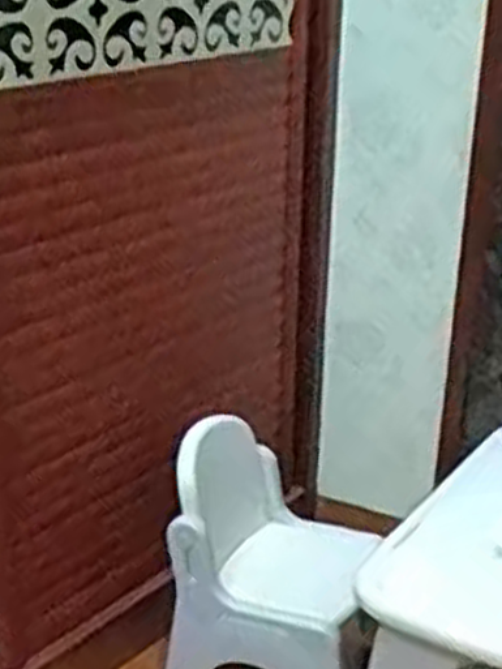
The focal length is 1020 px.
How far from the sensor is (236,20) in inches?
75.61

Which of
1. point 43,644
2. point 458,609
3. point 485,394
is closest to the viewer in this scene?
point 458,609

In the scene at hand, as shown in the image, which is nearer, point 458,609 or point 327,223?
point 458,609

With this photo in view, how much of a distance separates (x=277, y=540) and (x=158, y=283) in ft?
1.800

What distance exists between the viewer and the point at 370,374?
7.675 ft

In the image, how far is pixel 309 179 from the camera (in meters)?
2.194

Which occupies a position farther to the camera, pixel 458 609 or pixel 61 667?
pixel 61 667

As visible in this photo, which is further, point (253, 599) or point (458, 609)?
point (253, 599)

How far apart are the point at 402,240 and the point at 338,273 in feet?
0.480

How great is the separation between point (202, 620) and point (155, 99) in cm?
90.6

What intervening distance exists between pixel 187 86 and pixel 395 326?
737 millimetres

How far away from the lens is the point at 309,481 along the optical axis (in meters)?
2.372

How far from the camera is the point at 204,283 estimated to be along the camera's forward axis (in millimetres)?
2033

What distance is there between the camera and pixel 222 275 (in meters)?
2.071

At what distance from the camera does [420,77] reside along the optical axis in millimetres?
2166

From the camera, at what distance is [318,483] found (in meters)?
2.374

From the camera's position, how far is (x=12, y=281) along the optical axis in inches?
64.65

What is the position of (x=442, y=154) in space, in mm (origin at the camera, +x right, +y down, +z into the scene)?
(373, -346, 2210)

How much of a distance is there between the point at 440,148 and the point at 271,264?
0.398m

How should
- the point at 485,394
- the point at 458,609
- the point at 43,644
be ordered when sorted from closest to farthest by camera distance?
the point at 458,609
the point at 43,644
the point at 485,394

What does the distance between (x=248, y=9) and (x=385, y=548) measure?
982 mm

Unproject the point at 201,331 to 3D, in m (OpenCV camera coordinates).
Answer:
(-0.098, -0.002, 2.037)

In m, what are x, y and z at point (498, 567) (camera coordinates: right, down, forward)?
(0.363, 0.345, 1.528)
